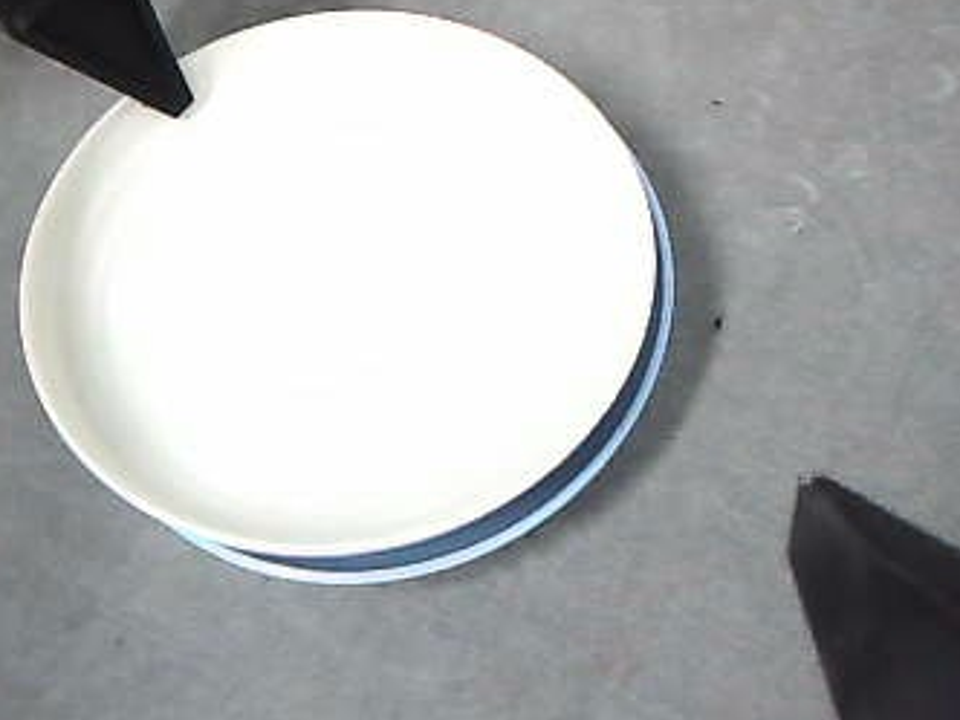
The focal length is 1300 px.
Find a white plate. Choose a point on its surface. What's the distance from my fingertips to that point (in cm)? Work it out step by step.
Where the fingertips would meet: at (322, 523), depth ~ 12.3 cm
White plate: at (331, 307), depth ~ 44.2 cm
Ahead = object depth - fingertip depth = 44.2 - 12.3 = 31.9 cm
Right of the fingertips ~ 0.5 cm
Down from the fingertips ~ 0.4 cm
Straight-line distance = sqrt(ahead**2 + right**2 + down**2) = sqrt(31.9**2 + 0.5**2 + 0.4**2) = 31.9 cm
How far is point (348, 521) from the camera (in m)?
0.40
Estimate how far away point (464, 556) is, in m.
0.38
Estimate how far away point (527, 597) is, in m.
0.39
